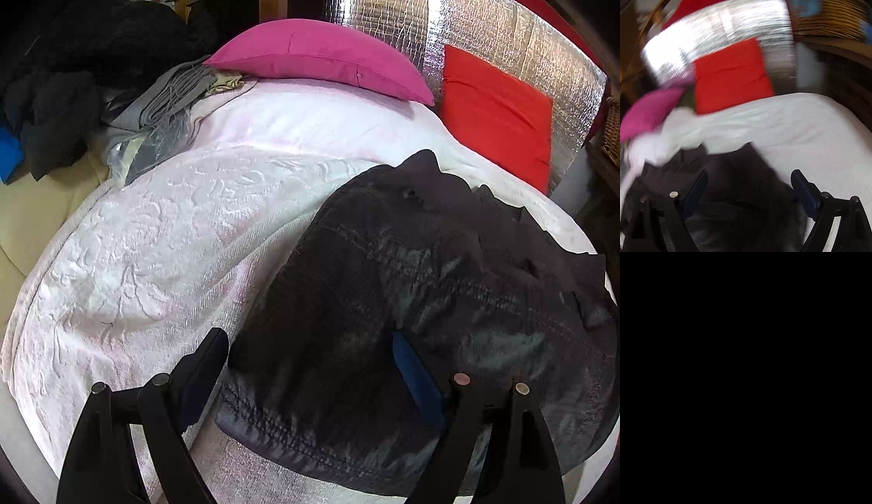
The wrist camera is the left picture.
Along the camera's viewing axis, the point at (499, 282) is 0.111 metres out.
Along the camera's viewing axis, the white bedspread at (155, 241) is 0.225 metres out.
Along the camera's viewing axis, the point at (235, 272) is 0.185 metres out.
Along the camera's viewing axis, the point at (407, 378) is 0.087 metres out.
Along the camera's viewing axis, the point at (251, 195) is 0.263 metres out.
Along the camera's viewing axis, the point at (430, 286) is 0.120 metres out.
